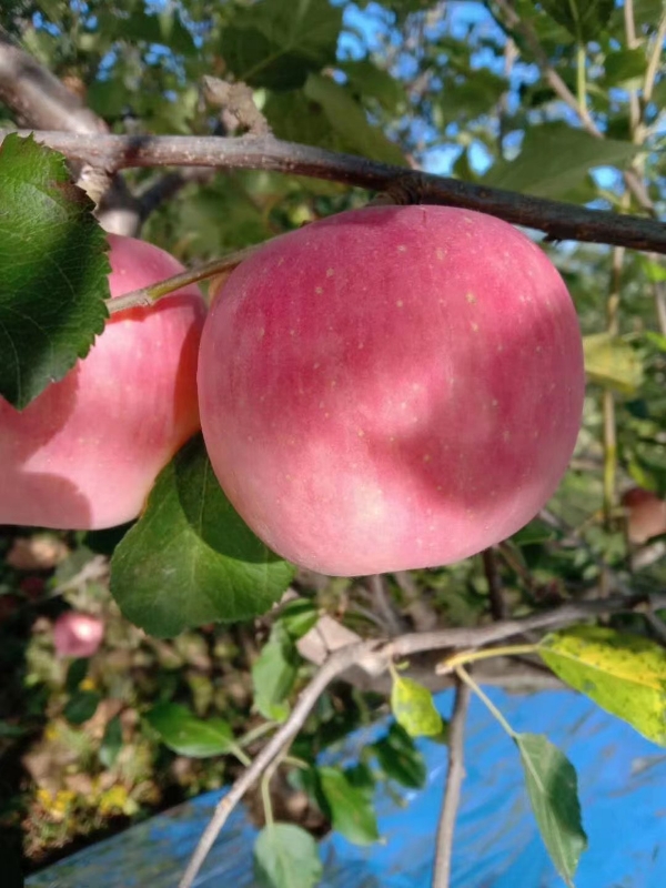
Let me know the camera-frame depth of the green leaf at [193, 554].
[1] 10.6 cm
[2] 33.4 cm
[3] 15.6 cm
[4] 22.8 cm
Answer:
4
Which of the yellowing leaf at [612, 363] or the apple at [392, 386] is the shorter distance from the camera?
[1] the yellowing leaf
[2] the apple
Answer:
2
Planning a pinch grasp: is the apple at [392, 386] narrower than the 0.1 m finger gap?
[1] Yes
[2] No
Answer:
1
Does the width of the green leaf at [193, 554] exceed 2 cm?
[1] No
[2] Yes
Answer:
2
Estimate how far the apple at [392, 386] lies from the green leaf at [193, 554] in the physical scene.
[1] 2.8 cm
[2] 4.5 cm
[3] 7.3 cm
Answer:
3
